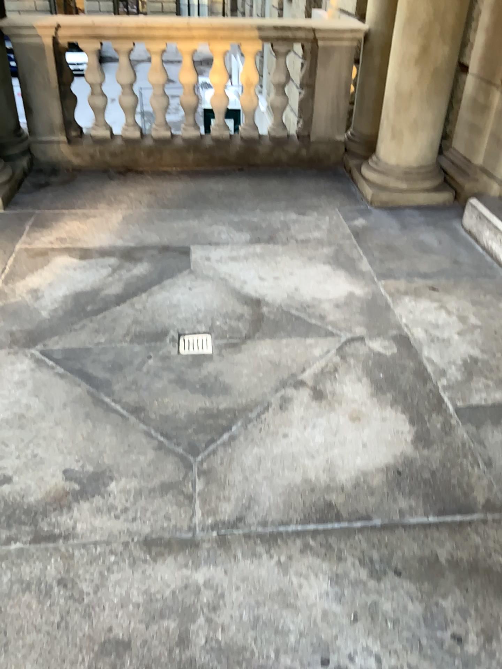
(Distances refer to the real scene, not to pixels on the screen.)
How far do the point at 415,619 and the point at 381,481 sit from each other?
0.46m

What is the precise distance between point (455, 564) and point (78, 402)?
142 centimetres

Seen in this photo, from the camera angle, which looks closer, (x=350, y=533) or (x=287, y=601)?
(x=287, y=601)

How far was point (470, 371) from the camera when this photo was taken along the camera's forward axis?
2346mm

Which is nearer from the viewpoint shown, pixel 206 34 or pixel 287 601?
pixel 287 601

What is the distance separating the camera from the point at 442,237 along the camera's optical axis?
11.4ft

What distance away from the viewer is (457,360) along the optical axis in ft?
7.87

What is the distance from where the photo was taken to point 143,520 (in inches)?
67.2

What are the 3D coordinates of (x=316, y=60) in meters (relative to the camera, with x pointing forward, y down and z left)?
(4.06, -1.95, -0.48)

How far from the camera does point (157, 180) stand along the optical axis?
4188 millimetres

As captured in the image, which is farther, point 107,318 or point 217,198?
point 217,198

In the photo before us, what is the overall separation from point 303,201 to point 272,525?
2653 mm

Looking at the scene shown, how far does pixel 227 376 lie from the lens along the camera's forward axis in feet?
7.53

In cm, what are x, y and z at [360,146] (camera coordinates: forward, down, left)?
(425, -138, -85)

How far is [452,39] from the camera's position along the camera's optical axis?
11.1ft

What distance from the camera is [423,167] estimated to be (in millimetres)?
3787

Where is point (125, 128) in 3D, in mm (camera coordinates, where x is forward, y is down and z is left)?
(4191, -1502, 938)

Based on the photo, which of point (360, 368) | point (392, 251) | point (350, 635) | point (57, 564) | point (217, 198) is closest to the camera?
point (350, 635)

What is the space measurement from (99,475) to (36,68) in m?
3.23

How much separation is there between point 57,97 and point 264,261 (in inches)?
84.0

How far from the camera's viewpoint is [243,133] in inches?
170

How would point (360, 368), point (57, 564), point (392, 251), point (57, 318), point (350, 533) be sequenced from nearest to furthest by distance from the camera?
point (57, 564) → point (350, 533) → point (360, 368) → point (57, 318) → point (392, 251)

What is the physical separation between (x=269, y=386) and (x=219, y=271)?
97 centimetres
